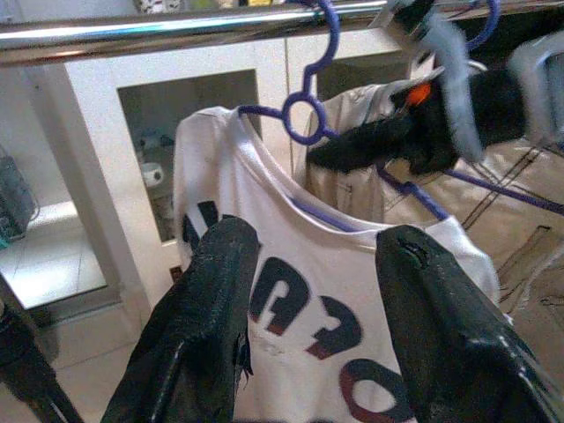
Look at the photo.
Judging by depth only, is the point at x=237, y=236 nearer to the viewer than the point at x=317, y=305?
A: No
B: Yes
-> B
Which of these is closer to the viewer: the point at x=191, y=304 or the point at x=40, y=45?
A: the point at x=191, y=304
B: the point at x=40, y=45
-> A
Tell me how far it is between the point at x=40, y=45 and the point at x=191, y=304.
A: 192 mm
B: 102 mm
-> A
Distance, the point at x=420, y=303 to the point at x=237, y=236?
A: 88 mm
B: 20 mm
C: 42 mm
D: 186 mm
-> C
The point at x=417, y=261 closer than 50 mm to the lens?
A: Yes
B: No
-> B
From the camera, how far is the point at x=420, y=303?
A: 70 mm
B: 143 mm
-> A
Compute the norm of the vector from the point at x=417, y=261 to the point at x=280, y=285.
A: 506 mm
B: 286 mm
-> B
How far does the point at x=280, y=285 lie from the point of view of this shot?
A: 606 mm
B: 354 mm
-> B
